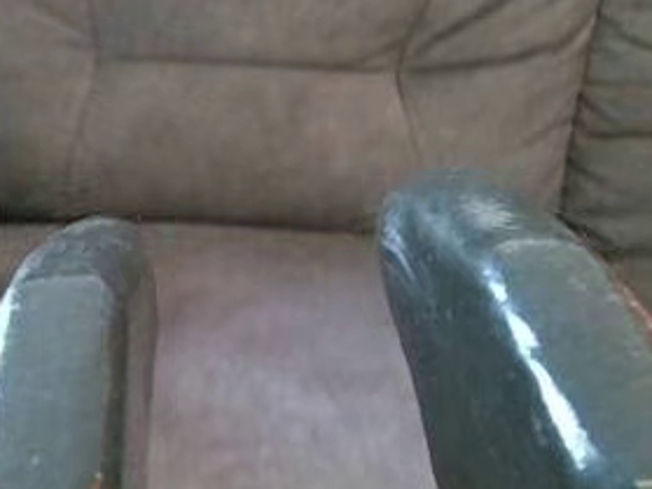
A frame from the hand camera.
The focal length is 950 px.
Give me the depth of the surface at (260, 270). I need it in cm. 64.8 centimeters
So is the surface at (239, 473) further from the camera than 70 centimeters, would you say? no
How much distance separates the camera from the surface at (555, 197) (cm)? 76.5 centimeters
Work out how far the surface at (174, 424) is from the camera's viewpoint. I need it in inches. 19.5 inches
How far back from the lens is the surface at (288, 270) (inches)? 25.7 inches
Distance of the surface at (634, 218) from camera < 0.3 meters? no
